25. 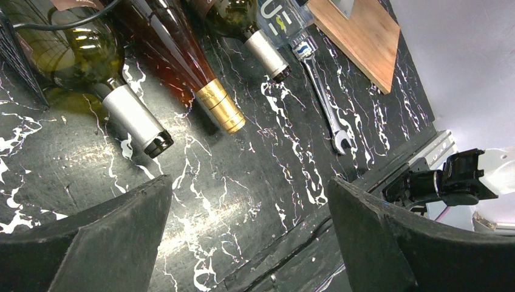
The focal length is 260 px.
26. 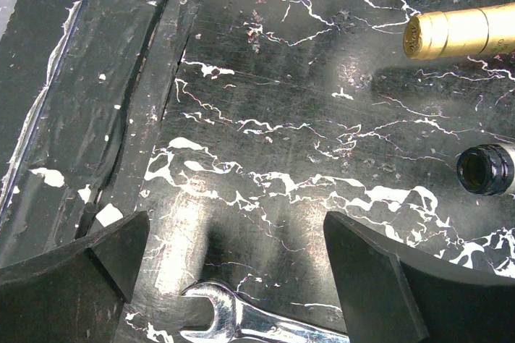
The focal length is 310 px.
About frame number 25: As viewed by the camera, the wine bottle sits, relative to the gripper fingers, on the left.
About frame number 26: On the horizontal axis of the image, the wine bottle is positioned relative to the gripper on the right.
